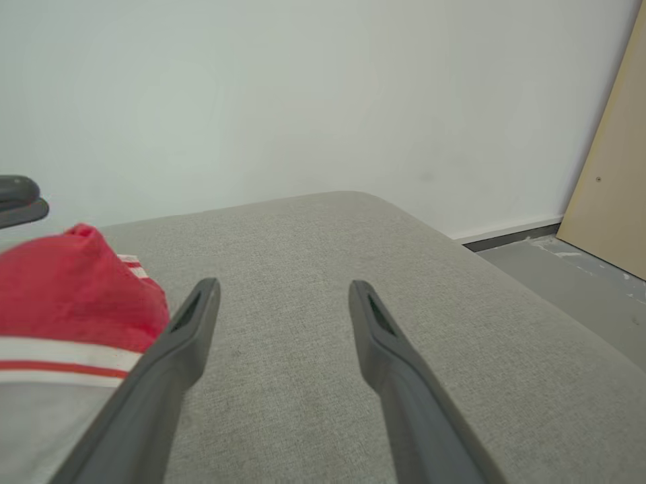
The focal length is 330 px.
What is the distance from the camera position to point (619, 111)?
956 mm

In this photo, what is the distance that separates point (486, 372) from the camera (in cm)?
24.1

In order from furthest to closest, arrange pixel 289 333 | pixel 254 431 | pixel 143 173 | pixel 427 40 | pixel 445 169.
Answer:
pixel 445 169 > pixel 427 40 > pixel 143 173 > pixel 289 333 > pixel 254 431

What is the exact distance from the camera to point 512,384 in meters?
0.236

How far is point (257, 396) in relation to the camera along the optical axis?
8.07 inches

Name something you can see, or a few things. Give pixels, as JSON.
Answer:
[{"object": "garment", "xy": [27, 288]}]

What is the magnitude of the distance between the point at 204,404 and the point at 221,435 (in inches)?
0.88

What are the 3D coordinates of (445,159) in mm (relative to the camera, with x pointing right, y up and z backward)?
(308, 210, -872)

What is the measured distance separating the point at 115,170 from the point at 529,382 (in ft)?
2.157

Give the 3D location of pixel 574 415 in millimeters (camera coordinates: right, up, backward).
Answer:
(163, -113, -224)

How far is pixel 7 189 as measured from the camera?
0.310 feet

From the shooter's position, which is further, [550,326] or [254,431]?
[550,326]

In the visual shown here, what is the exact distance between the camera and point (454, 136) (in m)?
0.846

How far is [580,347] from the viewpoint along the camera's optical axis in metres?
0.276

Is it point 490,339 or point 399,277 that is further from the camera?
point 399,277

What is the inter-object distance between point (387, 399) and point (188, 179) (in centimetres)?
63.6

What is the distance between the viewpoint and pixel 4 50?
422mm

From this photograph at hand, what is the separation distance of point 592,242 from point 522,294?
101.9 cm
